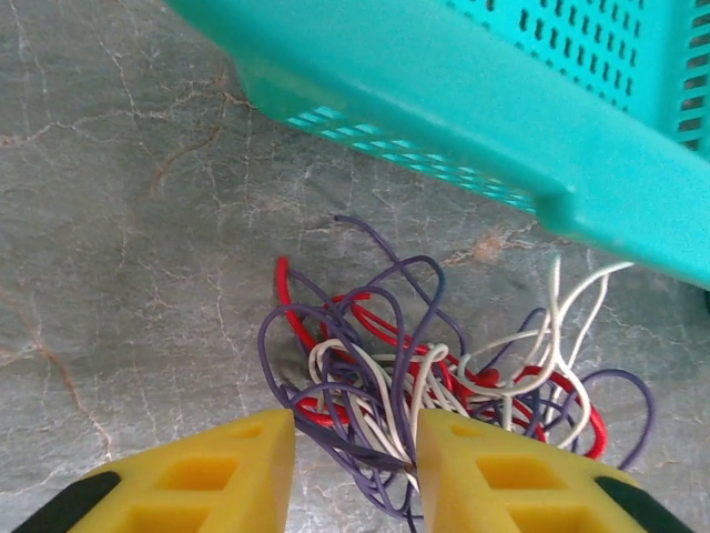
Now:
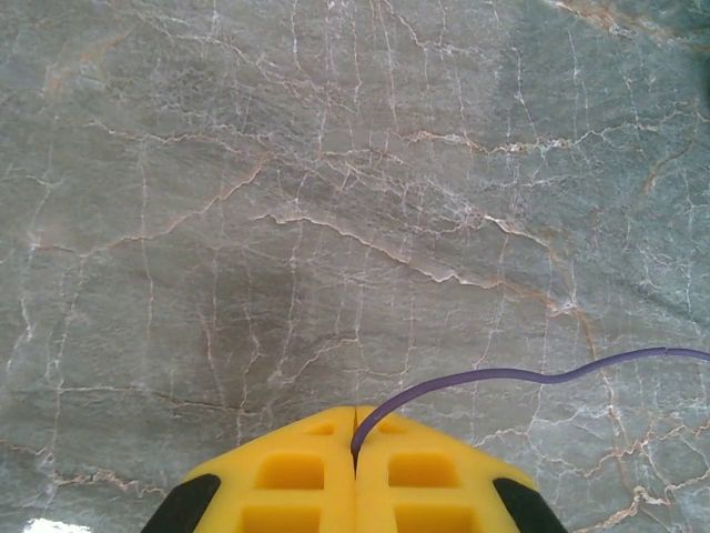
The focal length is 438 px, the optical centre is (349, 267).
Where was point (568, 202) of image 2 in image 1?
[19, 218]
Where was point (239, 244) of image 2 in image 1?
out of view
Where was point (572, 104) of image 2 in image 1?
[19, 88]
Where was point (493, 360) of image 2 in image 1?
out of view
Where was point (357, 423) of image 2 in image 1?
on the gripper
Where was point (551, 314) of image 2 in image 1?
[0, 363]
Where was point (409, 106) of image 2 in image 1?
out of view
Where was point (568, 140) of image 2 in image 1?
[14, 137]
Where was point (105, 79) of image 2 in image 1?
out of view
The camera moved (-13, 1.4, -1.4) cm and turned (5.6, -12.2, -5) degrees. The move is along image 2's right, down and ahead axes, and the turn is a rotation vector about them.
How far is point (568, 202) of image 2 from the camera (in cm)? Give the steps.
Match in image 1: (19, 218)
Lens distortion: small
Corrected for the turn = (19, 218) rotated by (-5.6, 12.2, 5) degrees = (151, 243)
Shift in x = 151 - 568 = -417 px
Pixels from centre = 151 - 349 = -198 px
Depth = (focal length · move right - pixels from centre · move ahead) / shift = (438 · (-13) - (-198) · (-1.4)) / (-417) = (-5694 - 277.2) / (-417) = -5971.2 / (-417) = 14.3 cm
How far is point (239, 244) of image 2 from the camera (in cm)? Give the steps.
Match in image 1: out of view, so can't triangulate
Estimated depth ≈ 11.8 cm
